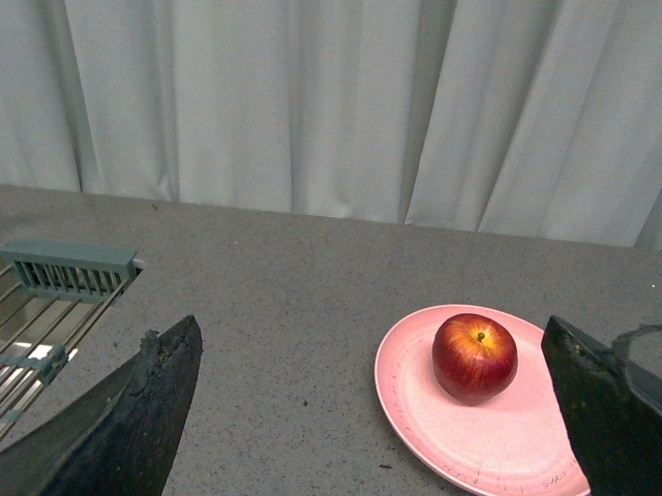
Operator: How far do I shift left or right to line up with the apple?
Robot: right by 0.122 metres
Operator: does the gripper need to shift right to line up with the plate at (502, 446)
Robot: yes
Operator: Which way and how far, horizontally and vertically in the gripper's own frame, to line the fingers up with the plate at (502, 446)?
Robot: right by 0.147 metres and down by 0.274 metres
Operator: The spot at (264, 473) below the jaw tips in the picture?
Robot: yes
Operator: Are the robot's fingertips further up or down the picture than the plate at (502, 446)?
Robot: up
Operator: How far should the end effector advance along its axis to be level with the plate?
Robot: 0.157 metres
